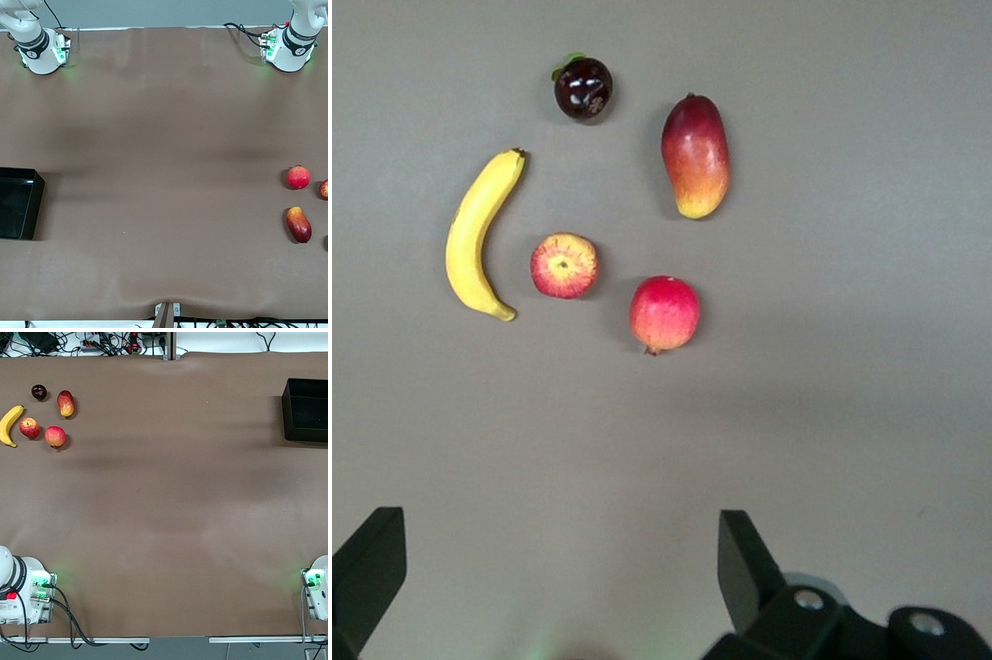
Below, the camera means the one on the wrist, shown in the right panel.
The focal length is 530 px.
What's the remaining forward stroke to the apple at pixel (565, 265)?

Around 40.5 cm forward.

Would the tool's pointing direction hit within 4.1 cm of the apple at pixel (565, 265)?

no

